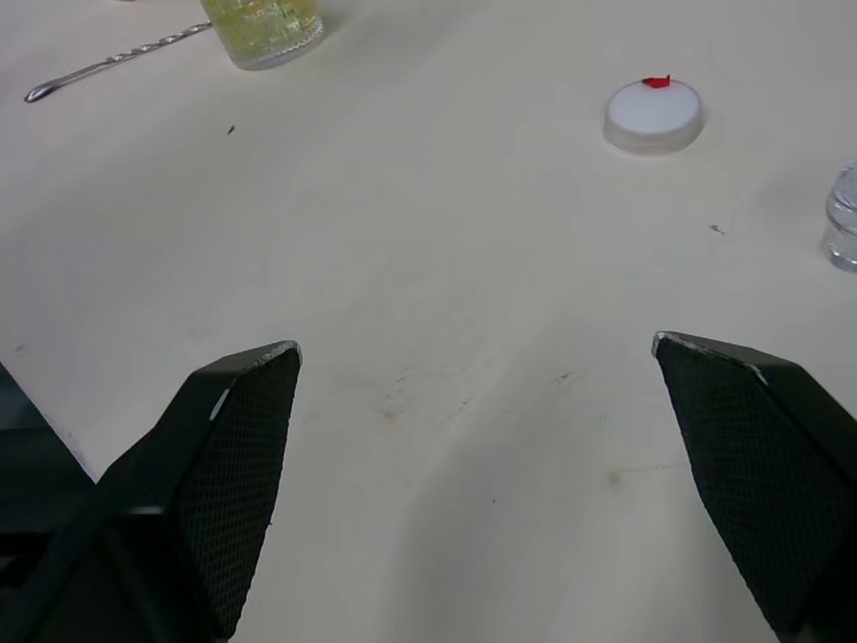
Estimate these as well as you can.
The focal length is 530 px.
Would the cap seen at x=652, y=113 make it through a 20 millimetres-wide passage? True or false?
false
